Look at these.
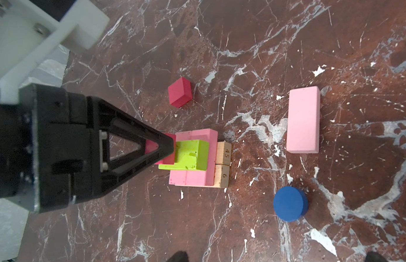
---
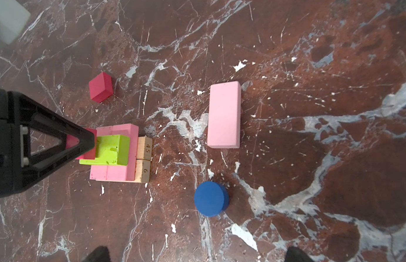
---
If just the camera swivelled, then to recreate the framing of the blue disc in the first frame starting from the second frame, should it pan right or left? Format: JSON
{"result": "left"}
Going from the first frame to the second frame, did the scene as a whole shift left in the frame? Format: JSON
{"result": "yes"}
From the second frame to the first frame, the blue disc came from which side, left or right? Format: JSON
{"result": "left"}
